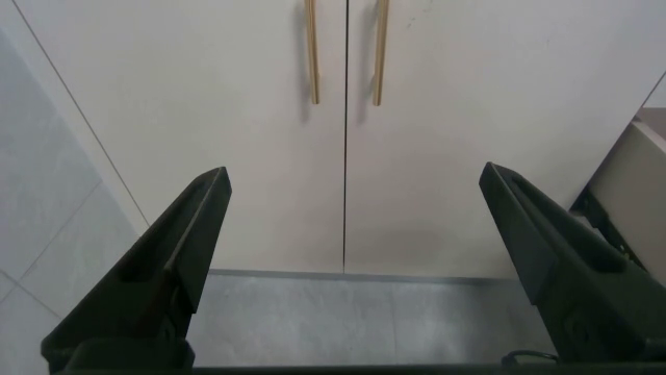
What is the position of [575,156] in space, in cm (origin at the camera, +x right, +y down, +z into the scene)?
(35.6, -4.9, 49.4)

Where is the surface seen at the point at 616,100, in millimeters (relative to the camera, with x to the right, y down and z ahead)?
(363, -114, 431)

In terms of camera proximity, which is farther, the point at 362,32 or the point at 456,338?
the point at 456,338

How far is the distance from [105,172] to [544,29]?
660mm

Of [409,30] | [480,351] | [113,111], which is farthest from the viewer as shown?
[480,351]

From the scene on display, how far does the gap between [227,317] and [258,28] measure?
62.0 cm

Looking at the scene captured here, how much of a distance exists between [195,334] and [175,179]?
39.2cm

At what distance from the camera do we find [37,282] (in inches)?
18.25

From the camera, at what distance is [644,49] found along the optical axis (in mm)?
386

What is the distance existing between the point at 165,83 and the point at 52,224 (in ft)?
0.886

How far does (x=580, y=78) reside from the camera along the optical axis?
41.0 centimetres

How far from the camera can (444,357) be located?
2.302 feet

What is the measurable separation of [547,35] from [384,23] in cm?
18.5

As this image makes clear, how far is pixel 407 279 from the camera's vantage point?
80.4cm

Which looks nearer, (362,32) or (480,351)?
(362,32)

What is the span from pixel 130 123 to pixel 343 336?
0.570 metres

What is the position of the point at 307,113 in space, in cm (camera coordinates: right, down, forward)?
(-3.3, -10.2, 44.9)

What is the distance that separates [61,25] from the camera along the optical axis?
38.7cm

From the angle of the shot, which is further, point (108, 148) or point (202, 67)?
point (108, 148)

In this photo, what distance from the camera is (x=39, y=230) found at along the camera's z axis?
46.1 centimetres

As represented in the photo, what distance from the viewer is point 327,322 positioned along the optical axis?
29.46 inches

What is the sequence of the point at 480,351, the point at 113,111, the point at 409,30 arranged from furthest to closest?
1. the point at 480,351
2. the point at 113,111
3. the point at 409,30

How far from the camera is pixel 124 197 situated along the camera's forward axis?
60.6cm
